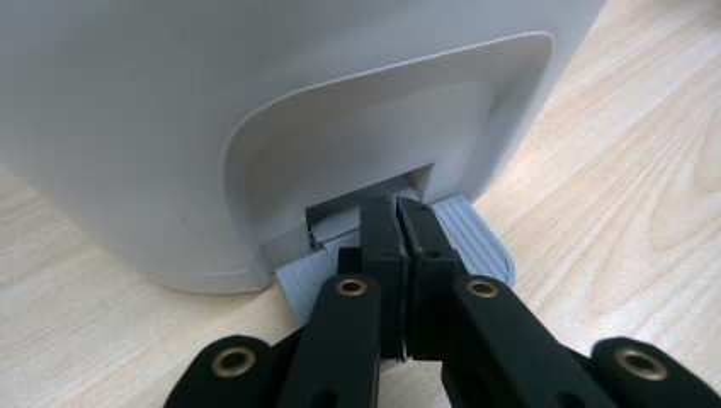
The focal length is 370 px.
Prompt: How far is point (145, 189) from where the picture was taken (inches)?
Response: 2.5 in.

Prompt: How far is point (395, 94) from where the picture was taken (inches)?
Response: 2.8 in.

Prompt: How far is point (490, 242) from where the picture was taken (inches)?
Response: 3.9 in.

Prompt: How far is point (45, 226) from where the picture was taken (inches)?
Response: 5.1 in.

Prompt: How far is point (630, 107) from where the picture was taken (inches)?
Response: 7.1 in.

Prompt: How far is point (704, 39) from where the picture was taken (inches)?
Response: 8.7 in.

